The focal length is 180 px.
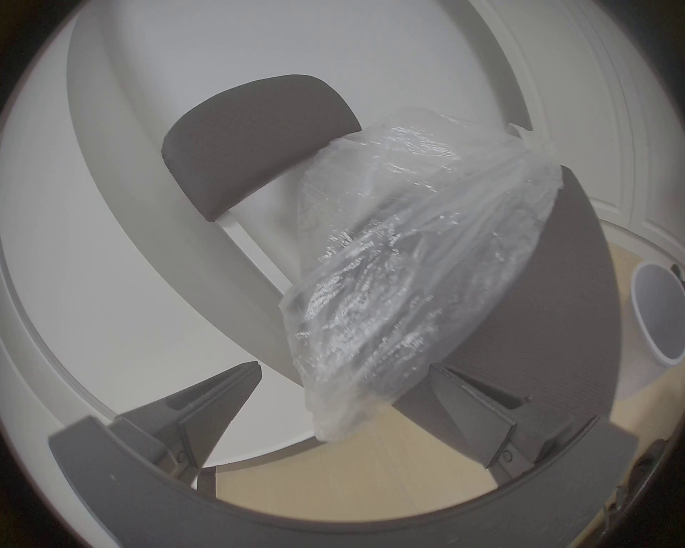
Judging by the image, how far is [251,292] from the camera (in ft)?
1.272

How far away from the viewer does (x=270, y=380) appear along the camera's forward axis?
0.938 ft

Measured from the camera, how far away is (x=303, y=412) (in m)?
0.351

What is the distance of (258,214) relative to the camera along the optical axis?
436mm

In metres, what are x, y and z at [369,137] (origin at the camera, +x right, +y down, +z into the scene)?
(0.031, -0.154, 0.177)

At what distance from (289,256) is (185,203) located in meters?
0.295

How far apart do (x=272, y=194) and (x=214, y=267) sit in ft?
0.764

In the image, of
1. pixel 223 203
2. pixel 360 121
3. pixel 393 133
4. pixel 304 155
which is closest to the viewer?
pixel 393 133

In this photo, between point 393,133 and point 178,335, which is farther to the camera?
point 178,335

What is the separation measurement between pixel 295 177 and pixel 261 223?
0.484 ft

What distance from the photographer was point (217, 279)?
0.968 feet

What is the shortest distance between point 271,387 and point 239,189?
342mm

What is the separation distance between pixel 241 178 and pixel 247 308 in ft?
0.768

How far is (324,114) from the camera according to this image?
297 millimetres

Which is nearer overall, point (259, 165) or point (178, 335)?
point (178, 335)

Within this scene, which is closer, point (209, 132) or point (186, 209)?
point (209, 132)

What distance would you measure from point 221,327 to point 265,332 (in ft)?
0.360

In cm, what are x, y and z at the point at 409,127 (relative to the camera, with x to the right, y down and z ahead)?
(7.8, -17.2, 17.2)

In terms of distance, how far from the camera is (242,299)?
0.334 metres

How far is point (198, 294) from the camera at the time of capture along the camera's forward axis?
0.227 m

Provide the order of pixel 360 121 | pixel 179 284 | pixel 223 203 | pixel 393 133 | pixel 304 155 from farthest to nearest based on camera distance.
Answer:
pixel 360 121 > pixel 304 155 > pixel 223 203 > pixel 179 284 > pixel 393 133

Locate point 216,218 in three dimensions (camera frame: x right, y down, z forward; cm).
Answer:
(-19.6, -8.7, 24.6)

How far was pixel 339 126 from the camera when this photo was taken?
1.045 feet
